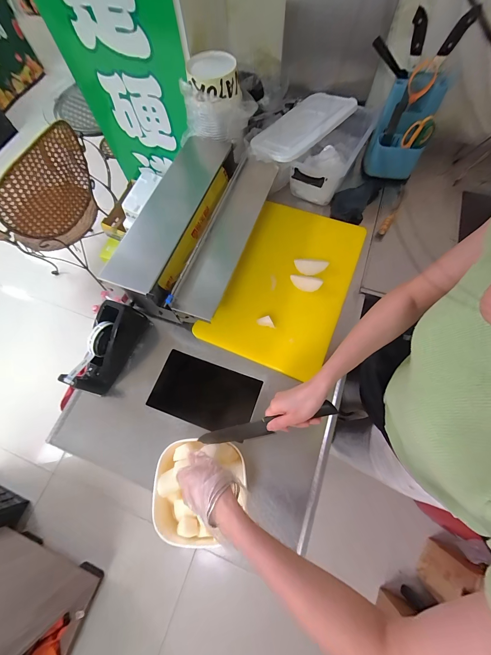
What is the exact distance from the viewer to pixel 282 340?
2.006 ft

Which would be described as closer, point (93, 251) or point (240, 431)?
point (240, 431)

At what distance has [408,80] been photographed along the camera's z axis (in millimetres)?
587

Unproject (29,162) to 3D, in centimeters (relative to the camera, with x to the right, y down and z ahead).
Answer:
(-71.0, -54.3, 85.1)

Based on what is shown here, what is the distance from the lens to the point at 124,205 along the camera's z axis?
90.6cm

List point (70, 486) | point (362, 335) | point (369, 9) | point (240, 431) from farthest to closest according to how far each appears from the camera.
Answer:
point (70, 486)
point (369, 9)
point (240, 431)
point (362, 335)

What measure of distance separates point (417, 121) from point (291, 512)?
0.936 m

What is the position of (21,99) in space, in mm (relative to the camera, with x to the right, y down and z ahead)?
(-1410, -1430, 1625)

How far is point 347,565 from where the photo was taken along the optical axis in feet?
3.683

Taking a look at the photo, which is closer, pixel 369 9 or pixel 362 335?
pixel 362 335

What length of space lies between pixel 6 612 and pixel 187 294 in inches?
41.19

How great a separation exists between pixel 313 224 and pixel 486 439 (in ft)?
2.024

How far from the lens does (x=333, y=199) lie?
0.732 meters

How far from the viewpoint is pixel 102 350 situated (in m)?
0.571

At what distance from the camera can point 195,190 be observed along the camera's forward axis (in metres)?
0.768

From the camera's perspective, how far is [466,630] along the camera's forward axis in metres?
0.194

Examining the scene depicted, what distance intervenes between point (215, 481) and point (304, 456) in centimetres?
27.9

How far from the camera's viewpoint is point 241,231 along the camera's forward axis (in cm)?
65.2

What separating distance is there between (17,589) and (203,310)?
3.519 ft

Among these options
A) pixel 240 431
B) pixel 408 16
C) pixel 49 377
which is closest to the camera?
pixel 240 431

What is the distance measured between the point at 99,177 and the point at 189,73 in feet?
3.919

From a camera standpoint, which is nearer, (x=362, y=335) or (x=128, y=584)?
(x=362, y=335)

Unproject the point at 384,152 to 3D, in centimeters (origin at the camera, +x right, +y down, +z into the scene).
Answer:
(37.3, -46.9, 69.5)
